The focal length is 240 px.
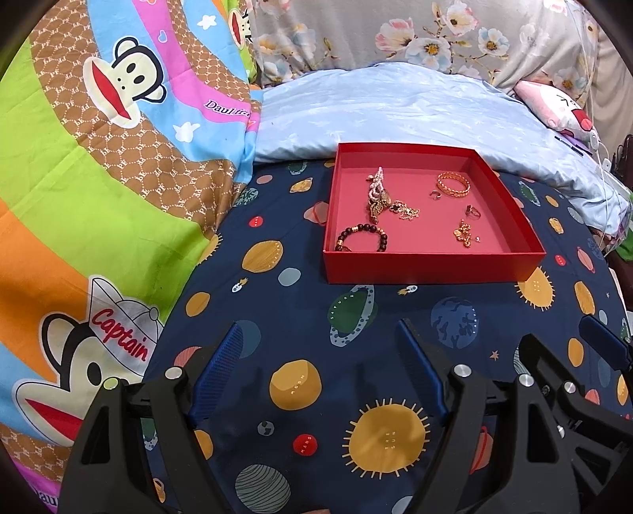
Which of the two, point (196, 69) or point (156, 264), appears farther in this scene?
point (196, 69)

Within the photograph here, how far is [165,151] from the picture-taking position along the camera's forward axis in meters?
0.316

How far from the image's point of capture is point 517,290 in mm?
205

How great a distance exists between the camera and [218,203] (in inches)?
14.16

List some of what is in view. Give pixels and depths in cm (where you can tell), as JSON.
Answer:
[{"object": "colourful monkey-print quilt", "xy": [99, 178]}, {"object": "gold bangle", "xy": [453, 185]}, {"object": "light blue pillow", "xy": [396, 107], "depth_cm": 51.6}, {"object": "dark bead bracelet", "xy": [361, 237]}, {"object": "shallow red tray", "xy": [427, 269], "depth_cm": 21.3}, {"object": "gold chain", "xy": [465, 233]}]

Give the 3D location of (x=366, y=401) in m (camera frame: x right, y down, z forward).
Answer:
(0.040, 0.117, 0.170)

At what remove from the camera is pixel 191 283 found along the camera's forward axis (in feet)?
0.915

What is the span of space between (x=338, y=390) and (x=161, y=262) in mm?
237

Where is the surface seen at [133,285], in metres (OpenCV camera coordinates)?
(-0.197, 0.030, 0.205)

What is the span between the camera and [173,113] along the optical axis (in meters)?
0.368

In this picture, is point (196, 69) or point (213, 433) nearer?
point (213, 433)

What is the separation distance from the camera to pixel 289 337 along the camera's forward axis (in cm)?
21.8

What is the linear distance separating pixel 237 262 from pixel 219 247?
4.8 cm

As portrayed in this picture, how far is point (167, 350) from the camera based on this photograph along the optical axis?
21.7 cm

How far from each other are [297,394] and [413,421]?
0.100 m

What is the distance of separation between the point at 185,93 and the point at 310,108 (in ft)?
1.036

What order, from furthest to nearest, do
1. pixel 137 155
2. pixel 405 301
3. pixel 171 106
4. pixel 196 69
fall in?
1. pixel 196 69
2. pixel 171 106
3. pixel 137 155
4. pixel 405 301

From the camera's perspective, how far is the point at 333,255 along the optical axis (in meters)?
0.213
